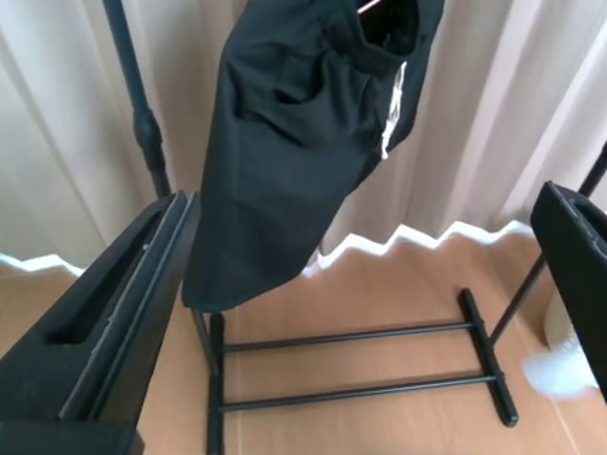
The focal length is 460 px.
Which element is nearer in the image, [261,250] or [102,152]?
[261,250]

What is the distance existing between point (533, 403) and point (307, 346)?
632 mm

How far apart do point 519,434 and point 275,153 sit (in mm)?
1071

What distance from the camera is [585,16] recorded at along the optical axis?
0.98m

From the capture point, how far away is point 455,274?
148.8 cm

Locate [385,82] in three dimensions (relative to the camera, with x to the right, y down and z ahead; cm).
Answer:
(9.8, -17.5, 55.1)

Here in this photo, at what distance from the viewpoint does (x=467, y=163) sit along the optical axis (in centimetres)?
126.8

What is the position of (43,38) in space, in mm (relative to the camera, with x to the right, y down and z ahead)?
(-506, -368, 923)

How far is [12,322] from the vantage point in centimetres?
139.7

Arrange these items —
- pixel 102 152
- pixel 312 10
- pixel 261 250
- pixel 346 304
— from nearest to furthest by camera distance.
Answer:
pixel 312 10 < pixel 261 250 < pixel 102 152 < pixel 346 304

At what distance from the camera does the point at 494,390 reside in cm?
121.7

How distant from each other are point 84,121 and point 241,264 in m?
0.68

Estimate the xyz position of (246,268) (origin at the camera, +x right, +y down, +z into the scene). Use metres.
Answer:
(-0.075, 0.053, 0.617)

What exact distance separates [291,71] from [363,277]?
1.09 m

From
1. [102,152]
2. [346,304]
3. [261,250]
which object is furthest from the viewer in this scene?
[346,304]

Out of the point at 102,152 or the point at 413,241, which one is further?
the point at 413,241

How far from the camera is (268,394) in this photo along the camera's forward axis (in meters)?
1.24

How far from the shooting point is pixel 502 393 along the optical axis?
119.7cm

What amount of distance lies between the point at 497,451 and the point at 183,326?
89.9 centimetres

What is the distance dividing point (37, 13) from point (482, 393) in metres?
1.34

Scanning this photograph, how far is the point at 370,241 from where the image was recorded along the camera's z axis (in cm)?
151.0

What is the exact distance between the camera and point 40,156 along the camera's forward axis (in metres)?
1.17

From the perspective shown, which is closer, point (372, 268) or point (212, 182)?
point (212, 182)
